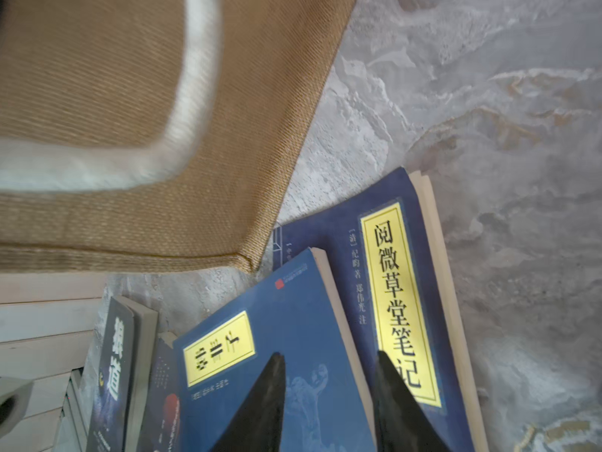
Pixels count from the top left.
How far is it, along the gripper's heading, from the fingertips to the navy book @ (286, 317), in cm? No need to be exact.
6 centimetres or so.
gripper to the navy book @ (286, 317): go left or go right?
Looks like left.
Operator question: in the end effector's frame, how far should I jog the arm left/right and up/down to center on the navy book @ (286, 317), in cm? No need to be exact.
Go 3 centimetres to the left and 4 centimetres down.
